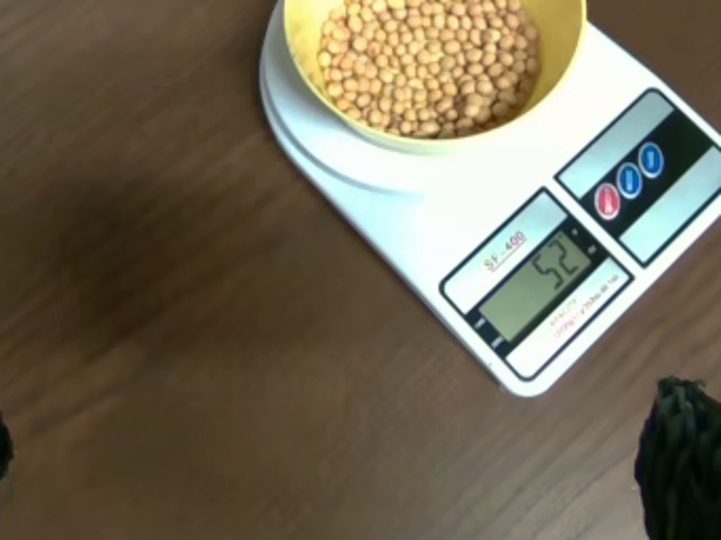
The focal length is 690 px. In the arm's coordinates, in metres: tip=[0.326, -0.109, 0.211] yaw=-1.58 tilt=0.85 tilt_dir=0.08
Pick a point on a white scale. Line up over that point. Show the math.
White scale: pixel (530, 230)
Spot straight below the gripper: (374, 455)
Error right in the picture ≈ 0.071 m
Error up in the picture ≈ 0.093 m
Picture right, in the arm's axes = (cos(yaw), sin(yaw)) = (cos(-1.58), sin(-1.58)) = (-0.009, -1.000)
Picture up, in the arm's axes = (-sin(yaw), cos(yaw)) = (1.000, -0.009)
Move = error right × picture right + error up × picture up = 0.071 × (-0.009, -1.000) + 0.093 × (1.000, -0.009) = (0.092, -0.072) m
Goal = tip + move = (0.326, -0.109) + (0.092, -0.072) = (0.418, -0.181) m
Distance to move = √(0.092² + (-0.072)²) = 0.117 m
Already lined up (within 0.02 m)? 0.117 ≥ 0.02, so no
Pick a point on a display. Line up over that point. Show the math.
Display: pixel (540, 281)
Spot straight below the gripper: (374, 455)
Error right in the picture ≈ 0.074 m
Error up in the picture ≈ 0.071 m
Picture right, in the arm's axes = (cos(yaw), sin(yaw)) = (cos(-1.58), sin(-1.58)) = (-0.009, -1.000)
Picture up, in the arm's axes = (-sin(yaw), cos(yaw)) = (1.000, -0.009)
Move = error right × picture right + error up × picture up = 0.074 × (-0.009, -1.000) + 0.071 × (1.000, -0.009) = (0.070, -0.075) m
Goal = tip + move = (0.326, -0.109) + (0.070, -0.075) = (0.396, -0.184) m
Distance to move = √(0.070² + (-0.075)²) = 0.103 m
Already lined up (within 0.02 m)? 0.103 ≥ 0.02, so no
